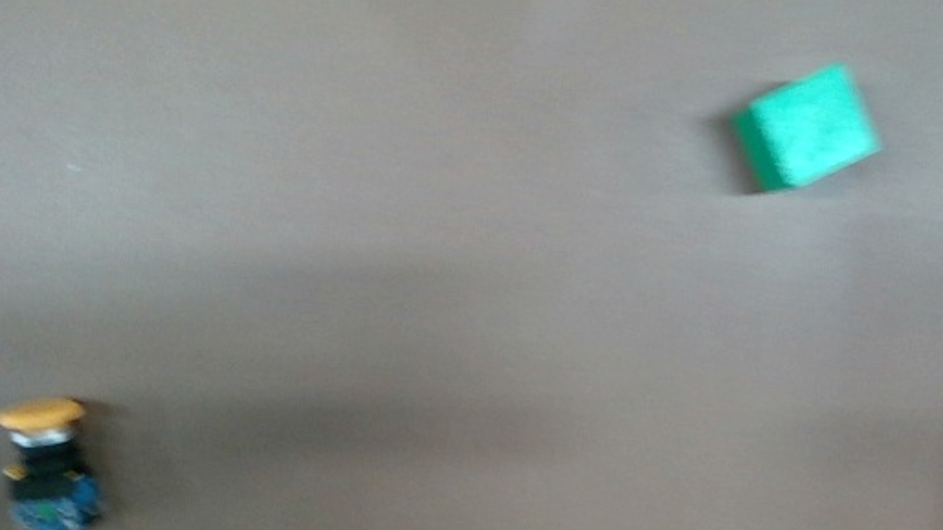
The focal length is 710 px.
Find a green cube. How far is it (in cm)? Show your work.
Location: (809, 129)
Edge pixels: (785, 86), (826, 175)
Apparent size = sqrt((826 - 785)^2 + (175 - 86)^2) = 98 px
Actual size ≈ 4.9 cm
Distance from the camera = focal length * actual size / apparent size = 710 * 4.9 / 98 = 35.5 cm
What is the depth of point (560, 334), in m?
0.423
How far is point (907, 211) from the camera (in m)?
0.415
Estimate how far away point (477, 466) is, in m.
0.435
